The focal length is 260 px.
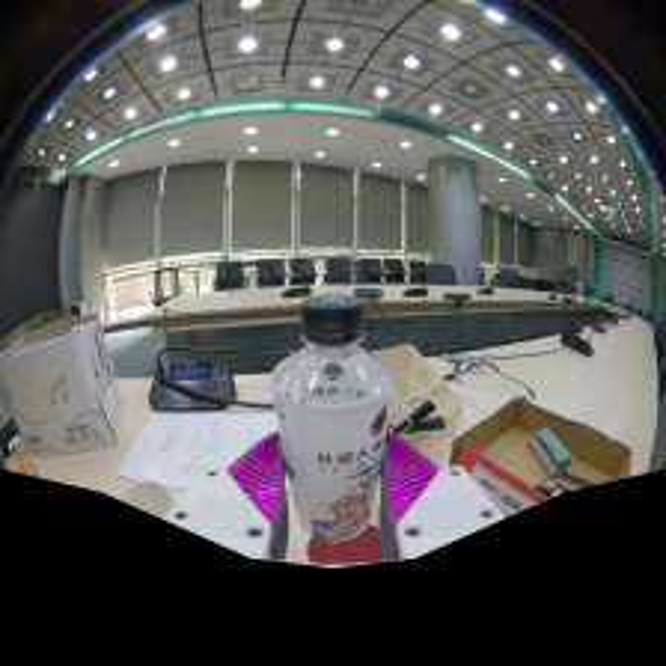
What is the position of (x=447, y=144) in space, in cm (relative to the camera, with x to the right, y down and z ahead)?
(181.0, -300.6, 302.7)

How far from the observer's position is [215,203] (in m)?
4.115

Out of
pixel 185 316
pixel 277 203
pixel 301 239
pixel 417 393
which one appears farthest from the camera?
pixel 301 239

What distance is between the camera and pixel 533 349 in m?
0.816

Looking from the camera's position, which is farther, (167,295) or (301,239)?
(301,239)

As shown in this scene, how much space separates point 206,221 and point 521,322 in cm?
537.1

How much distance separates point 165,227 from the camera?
3.795 meters

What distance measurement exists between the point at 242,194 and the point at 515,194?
6361 mm

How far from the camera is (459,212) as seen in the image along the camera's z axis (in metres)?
3.740

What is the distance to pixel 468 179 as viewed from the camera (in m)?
3.503

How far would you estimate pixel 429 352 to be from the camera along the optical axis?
2.094 m

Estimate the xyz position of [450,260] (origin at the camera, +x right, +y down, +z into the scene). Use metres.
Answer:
(2.017, -1.244, 4.096)

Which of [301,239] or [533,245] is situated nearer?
[301,239]

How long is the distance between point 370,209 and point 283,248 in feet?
7.189

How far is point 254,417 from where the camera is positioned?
46.5cm

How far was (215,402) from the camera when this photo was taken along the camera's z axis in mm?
474

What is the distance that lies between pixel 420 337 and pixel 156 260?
182.62 inches

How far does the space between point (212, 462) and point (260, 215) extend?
5.055 metres

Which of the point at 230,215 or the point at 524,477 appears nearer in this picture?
the point at 524,477

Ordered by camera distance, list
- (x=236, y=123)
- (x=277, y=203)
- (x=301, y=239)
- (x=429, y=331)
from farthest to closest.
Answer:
(x=301, y=239) > (x=277, y=203) > (x=236, y=123) > (x=429, y=331)

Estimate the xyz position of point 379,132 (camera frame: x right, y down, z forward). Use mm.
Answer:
(672, -3016, 3015)

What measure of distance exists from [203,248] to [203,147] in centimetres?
195.7

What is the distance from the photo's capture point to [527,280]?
11.665ft
